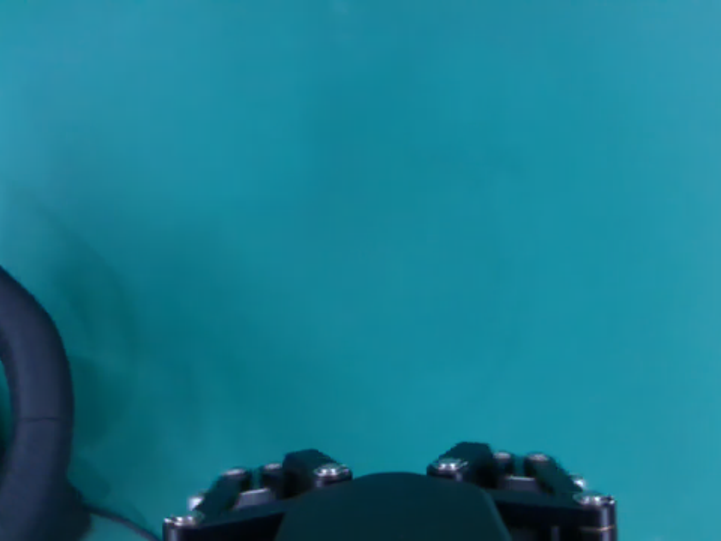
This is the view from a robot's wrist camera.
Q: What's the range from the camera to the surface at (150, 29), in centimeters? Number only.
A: 44.1
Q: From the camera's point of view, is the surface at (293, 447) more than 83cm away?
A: No.
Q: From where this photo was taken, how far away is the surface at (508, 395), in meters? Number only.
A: 0.413
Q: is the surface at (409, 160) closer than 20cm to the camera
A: No.
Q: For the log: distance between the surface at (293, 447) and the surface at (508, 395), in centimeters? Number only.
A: 14.1
